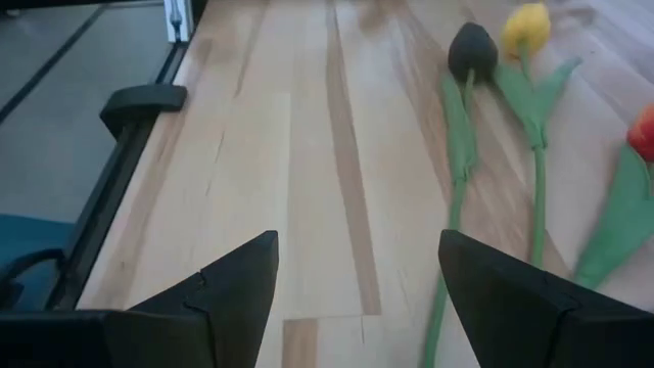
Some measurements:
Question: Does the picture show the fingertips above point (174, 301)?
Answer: Yes.

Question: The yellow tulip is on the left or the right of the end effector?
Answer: Right.

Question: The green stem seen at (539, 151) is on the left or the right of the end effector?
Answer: Right.

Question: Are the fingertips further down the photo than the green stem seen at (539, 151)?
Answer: Yes.

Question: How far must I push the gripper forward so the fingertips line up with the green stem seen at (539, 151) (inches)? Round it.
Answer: 4 in.

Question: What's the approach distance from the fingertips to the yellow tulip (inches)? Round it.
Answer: 7 in.

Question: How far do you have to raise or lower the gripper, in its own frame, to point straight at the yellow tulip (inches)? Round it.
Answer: 3 in up.

